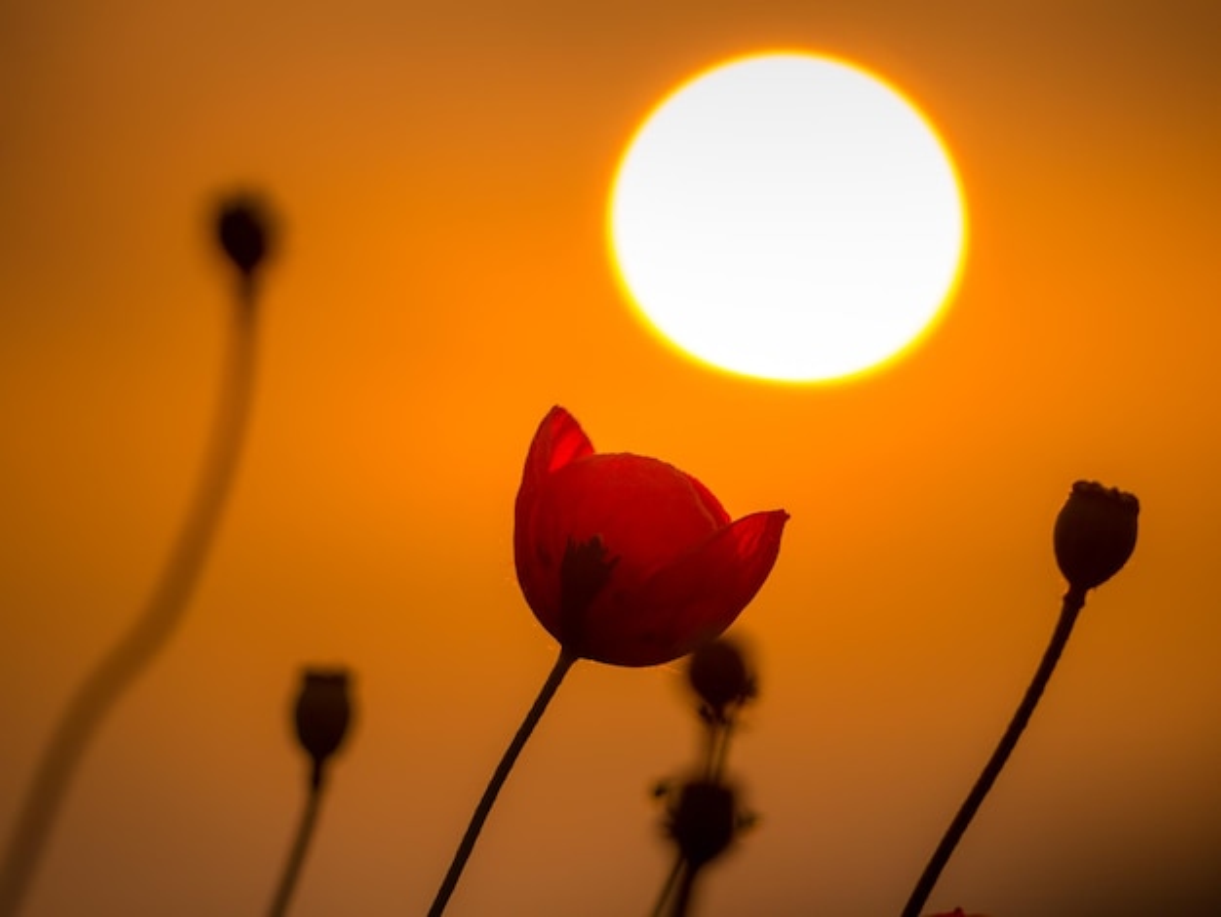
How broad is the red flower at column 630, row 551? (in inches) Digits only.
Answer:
1.5
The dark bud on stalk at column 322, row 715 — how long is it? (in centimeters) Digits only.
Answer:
2.0
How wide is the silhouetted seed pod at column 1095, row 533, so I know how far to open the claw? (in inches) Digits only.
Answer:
0.5
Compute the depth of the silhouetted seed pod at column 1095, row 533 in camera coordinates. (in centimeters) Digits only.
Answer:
33.8
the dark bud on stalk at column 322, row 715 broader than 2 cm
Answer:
No
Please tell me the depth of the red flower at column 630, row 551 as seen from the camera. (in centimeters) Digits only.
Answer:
34.9
